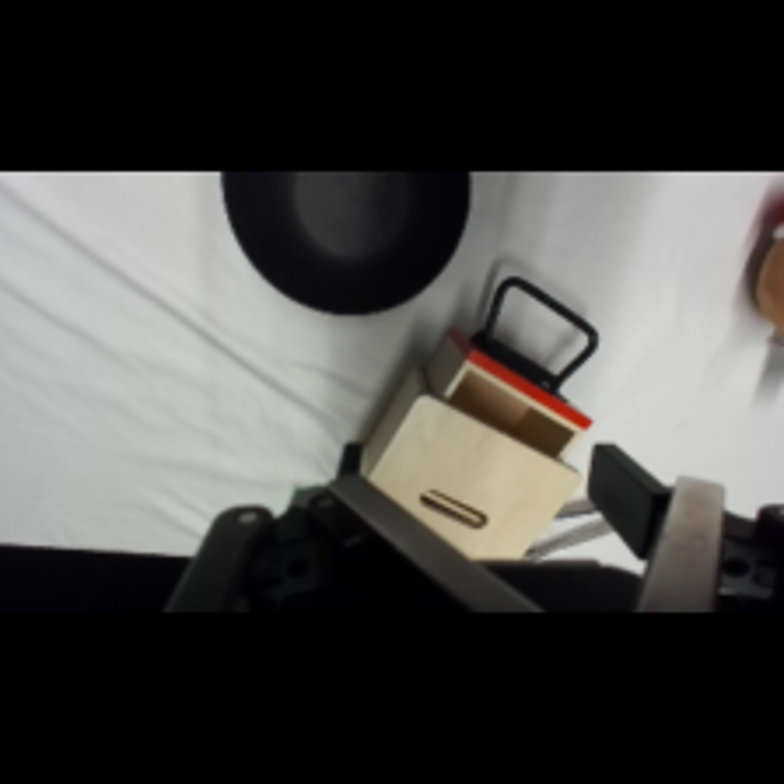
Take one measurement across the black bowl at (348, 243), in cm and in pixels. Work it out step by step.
Physical span ≈ 16.4 cm
Opposite edges: (243, 243), (456, 243)
Span in pixels = 456 - 243 = 213 px
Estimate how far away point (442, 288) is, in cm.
39.4
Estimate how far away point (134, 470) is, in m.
0.46
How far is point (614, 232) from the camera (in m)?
0.38
